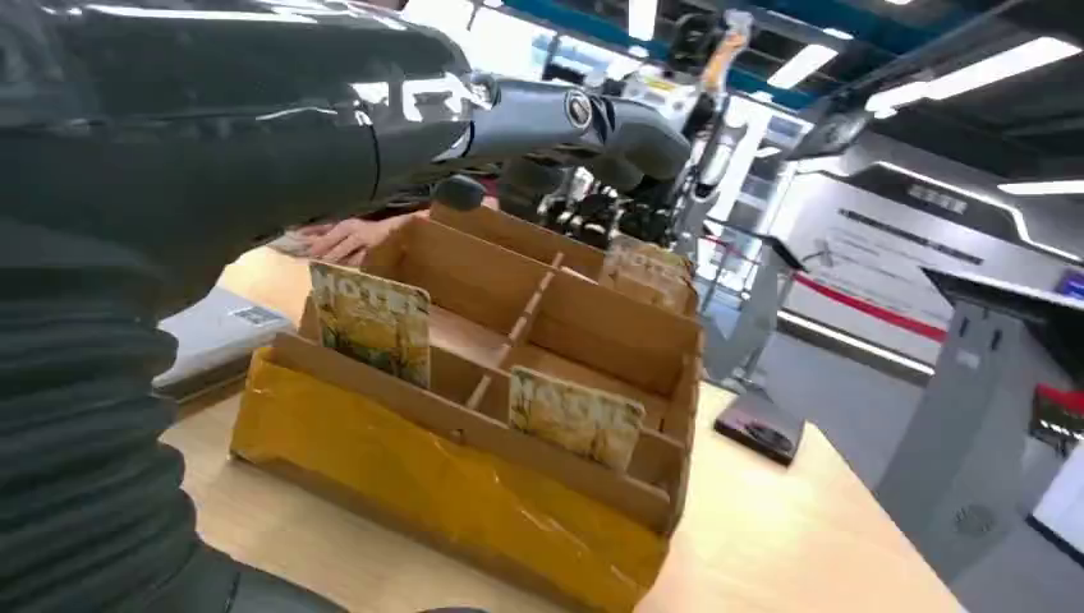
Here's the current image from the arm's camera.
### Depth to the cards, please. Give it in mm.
231

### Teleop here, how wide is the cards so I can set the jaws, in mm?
54

